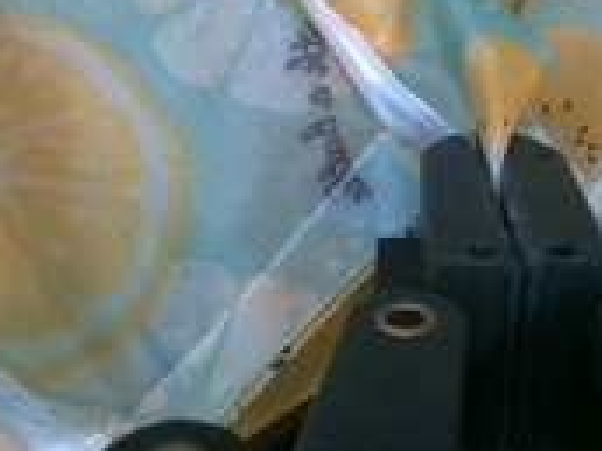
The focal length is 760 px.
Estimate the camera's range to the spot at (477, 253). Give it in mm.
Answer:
80 mm, roughly.
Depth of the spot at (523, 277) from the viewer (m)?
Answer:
It's about 0.079 m away.
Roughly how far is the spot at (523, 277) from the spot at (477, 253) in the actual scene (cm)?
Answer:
0.5 cm or so.
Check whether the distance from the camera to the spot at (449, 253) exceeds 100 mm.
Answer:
no
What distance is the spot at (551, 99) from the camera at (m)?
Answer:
Maybe 0.111 m.
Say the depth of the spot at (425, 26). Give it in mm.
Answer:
It's roughly 111 mm from the lens.
